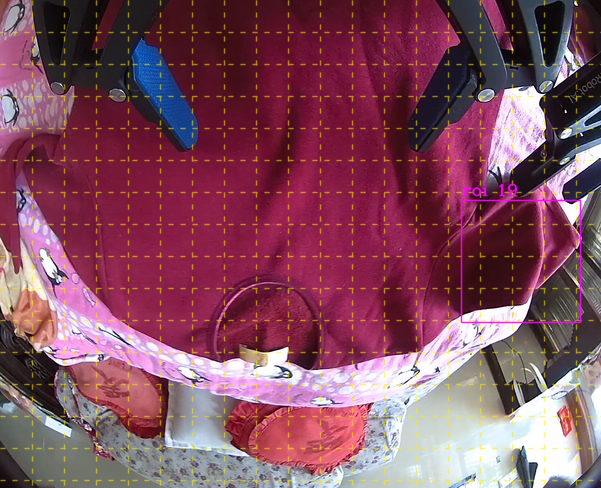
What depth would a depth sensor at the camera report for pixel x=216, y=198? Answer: 17.8 cm
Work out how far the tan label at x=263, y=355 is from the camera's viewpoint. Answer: 22.4 cm
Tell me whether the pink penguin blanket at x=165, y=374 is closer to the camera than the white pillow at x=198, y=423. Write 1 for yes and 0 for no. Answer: 1
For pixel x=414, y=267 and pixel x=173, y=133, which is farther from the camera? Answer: pixel x=414, y=267
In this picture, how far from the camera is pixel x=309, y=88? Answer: 14.0 cm
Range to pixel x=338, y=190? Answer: 18.7 cm
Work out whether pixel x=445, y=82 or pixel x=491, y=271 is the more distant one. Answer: pixel x=491, y=271
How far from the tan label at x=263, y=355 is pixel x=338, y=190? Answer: 16.7 cm
